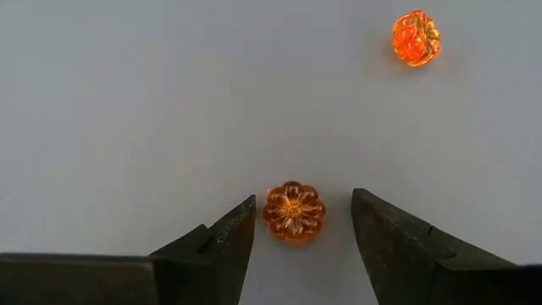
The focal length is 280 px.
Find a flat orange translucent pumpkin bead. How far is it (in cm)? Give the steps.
Location: (293, 211)
Edge pixels: (285, 242), (302, 184)
Span in pixels = √((302 − 285)² + (242 − 184)²) = 60 px
True span ≈ 2.3 cm
Depth = focal length × true span ÷ span in pixels = 280 × 2.3 ÷ 60 = 10.7 cm
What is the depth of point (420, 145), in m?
0.11
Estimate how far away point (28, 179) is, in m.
0.11
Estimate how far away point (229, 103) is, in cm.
12.0
